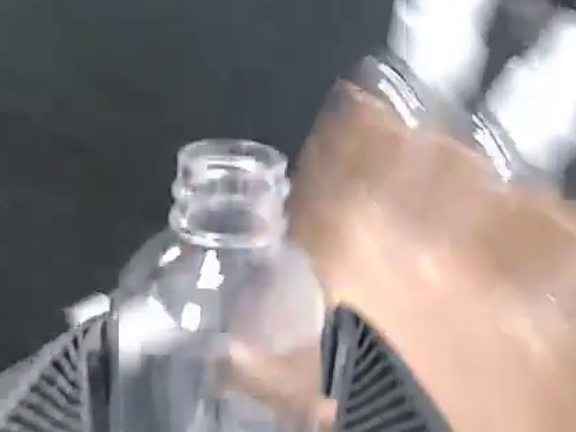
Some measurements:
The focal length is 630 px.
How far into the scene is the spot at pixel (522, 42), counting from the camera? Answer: The camera is 42.6 centimetres from the spot at pixel (522, 42).
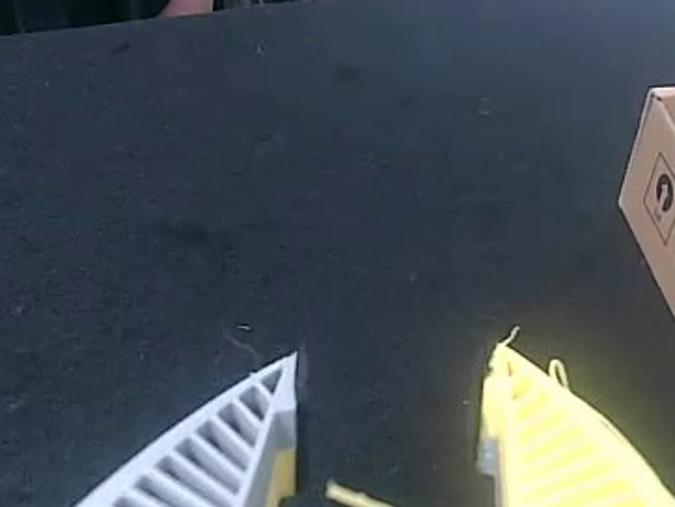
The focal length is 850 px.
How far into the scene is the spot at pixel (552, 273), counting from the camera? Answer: The camera is 30.9 centimetres from the spot at pixel (552, 273).
